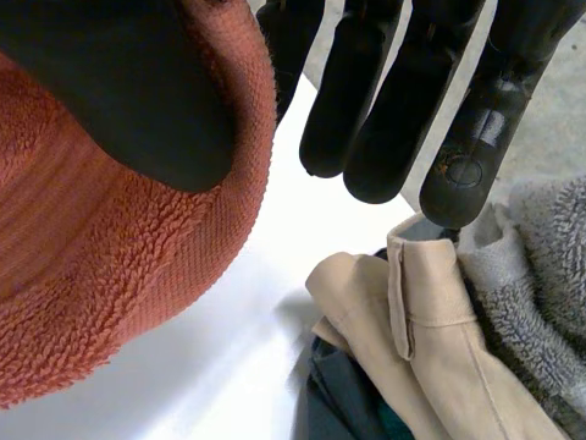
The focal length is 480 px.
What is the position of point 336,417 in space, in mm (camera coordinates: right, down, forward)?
(23, 102, 250)

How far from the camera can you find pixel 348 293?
0.831ft

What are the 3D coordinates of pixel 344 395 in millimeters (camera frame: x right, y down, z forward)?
(27, 90, 247)

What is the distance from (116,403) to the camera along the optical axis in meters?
0.200

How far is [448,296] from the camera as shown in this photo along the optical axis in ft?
0.683

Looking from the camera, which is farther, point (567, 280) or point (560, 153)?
point (560, 153)

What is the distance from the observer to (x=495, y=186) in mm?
597

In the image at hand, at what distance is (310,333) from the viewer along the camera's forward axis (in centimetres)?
31.9

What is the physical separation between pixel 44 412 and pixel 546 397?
0.203 metres

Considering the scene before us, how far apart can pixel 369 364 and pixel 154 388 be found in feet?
0.336

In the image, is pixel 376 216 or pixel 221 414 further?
pixel 376 216

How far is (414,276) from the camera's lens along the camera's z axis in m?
0.213

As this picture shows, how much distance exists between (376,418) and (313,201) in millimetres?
223

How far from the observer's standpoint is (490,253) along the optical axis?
20.1 cm

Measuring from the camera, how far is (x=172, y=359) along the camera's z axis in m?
0.231

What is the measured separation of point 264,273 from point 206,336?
2.98 inches

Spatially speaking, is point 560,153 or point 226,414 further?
point 560,153
